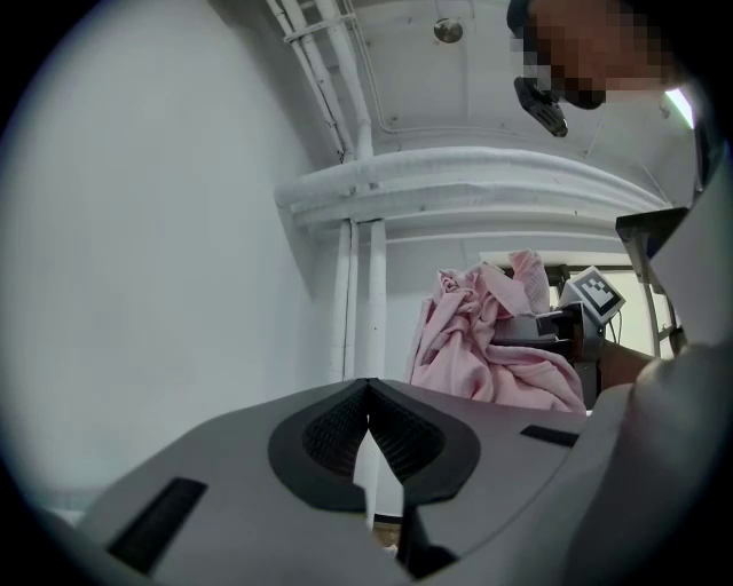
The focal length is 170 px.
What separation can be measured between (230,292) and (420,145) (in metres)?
1.843

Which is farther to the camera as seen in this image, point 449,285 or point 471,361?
point 449,285

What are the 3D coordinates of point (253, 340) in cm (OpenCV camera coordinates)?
(-46.0, 19.2, 61.8)

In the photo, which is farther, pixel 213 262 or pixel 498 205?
pixel 498 205

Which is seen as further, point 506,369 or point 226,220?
point 226,220

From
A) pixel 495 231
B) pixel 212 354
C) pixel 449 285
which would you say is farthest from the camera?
pixel 495 231

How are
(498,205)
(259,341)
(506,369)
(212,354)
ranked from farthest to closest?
(498,205), (259,341), (212,354), (506,369)

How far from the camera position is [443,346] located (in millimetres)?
174

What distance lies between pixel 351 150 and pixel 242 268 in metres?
1.020

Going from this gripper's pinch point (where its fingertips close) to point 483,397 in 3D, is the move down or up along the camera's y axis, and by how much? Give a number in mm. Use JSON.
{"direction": "down", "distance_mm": 37}

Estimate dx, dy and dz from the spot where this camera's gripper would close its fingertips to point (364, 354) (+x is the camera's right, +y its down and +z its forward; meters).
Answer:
(-0.019, 0.277, 0.797)

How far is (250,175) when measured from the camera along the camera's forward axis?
22.03 inches

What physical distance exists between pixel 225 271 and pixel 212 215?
7.94 inches

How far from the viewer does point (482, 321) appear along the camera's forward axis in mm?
160

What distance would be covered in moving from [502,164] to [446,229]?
575mm

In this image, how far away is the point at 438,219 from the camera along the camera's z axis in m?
1.089

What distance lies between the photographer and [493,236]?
3.615ft

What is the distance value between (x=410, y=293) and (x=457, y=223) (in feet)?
2.075

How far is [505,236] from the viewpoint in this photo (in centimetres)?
105.4

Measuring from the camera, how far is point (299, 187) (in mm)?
710

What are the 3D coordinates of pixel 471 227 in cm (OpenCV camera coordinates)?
(81.2, -51.7, 117.8)

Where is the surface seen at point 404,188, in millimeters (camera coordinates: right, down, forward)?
(225, -625, 920)

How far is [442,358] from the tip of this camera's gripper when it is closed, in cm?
8.9

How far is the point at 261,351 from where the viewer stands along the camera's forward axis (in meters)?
0.650

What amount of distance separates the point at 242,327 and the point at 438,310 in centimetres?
68.7

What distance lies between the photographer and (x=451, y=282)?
0.205 m

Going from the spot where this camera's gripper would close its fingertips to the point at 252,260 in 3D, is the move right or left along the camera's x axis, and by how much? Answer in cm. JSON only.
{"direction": "left", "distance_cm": 47.4}
